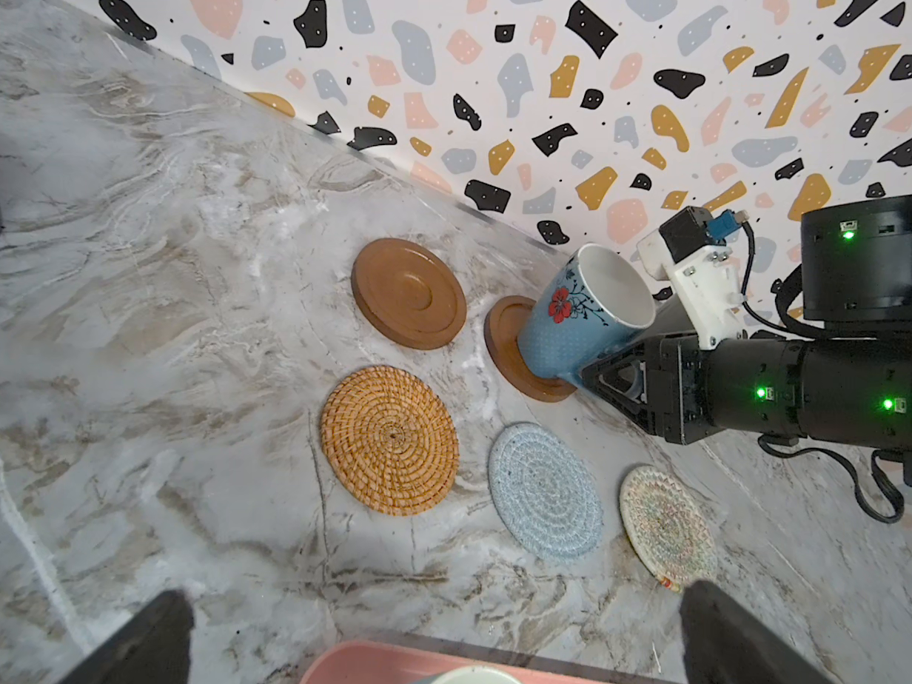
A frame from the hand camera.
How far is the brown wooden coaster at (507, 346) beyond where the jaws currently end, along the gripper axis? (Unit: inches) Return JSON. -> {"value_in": 13.8}
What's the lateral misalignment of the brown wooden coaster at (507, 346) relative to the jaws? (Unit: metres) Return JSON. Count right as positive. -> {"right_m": 0.075}
